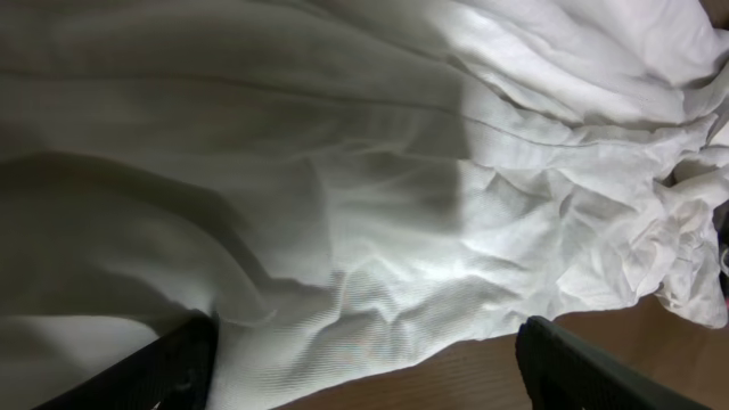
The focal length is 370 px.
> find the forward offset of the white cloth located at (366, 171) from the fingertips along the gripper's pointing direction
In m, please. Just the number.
0.027
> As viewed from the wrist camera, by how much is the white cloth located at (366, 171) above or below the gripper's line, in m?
up 0.035
